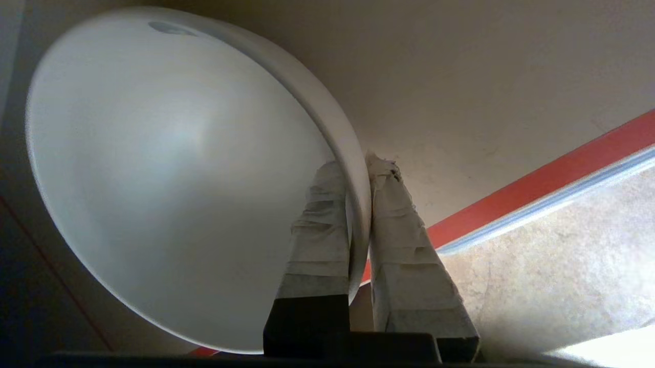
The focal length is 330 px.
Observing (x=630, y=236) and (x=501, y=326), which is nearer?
(x=630, y=236)

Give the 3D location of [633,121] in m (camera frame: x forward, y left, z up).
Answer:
(0.095, -0.088, 0.018)

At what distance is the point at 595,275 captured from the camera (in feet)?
1.76

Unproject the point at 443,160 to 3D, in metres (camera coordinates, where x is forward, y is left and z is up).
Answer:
(0.119, -0.041, 0.009)

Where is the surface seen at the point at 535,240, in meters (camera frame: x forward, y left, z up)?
(0.562, -0.352, -0.096)

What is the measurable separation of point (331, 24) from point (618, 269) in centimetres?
64.0

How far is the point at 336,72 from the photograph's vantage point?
0.12 m

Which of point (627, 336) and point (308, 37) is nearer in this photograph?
point (308, 37)

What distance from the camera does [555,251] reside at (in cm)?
55.3

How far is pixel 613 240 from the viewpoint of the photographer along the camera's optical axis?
20.04 inches

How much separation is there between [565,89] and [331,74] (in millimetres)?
73

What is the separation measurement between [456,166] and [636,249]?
0.58 m

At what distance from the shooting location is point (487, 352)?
0.67 meters

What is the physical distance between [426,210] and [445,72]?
0.172 ft

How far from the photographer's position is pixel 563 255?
54.8 cm

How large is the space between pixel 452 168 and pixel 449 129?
0.01 meters

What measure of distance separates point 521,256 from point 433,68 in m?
0.59

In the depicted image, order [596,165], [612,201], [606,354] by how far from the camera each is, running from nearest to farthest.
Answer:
[596,165]
[612,201]
[606,354]

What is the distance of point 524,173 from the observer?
112 millimetres

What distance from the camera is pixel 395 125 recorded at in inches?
4.59

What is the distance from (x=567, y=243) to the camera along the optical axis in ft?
1.77

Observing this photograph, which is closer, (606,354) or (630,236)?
(630,236)

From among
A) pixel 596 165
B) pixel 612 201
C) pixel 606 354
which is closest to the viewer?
pixel 596 165
